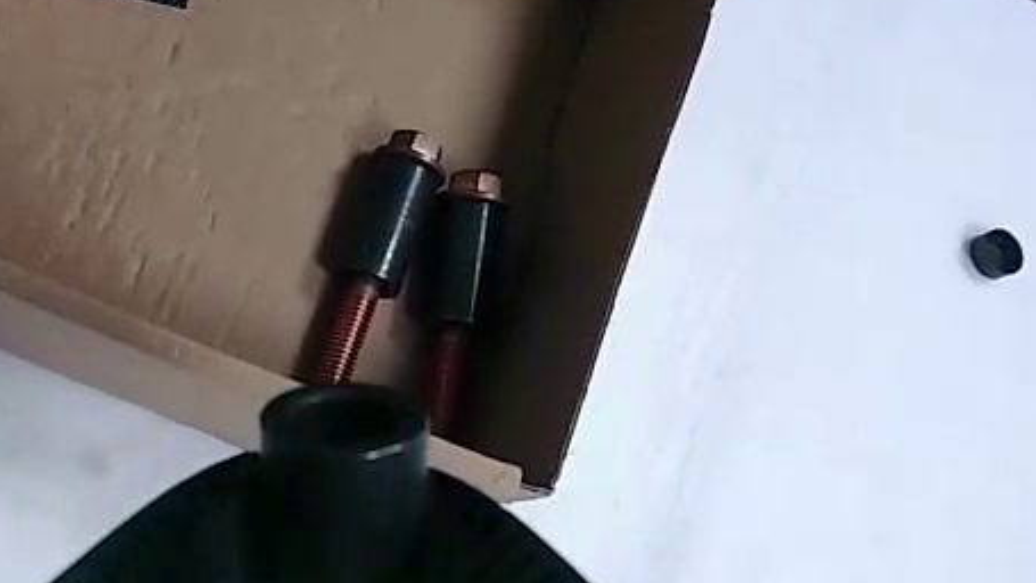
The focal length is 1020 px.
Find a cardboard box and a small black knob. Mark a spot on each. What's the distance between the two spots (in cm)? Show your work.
Cardboard box: at (643, 121), depth ≈ 25.5 cm
Small black knob: at (993, 253), depth ≈ 33.7 cm
Gap in the image plane ≈ 13.8 cm
Depth gap = 33.7 − 25.5 = 8.2 cm
Total distance = √(gap in the image plane² + depth gap²) = √(13.8² + 8.2²) = 16.1 cm
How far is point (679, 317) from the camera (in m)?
0.305
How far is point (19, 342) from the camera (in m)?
0.234
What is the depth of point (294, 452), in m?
0.120
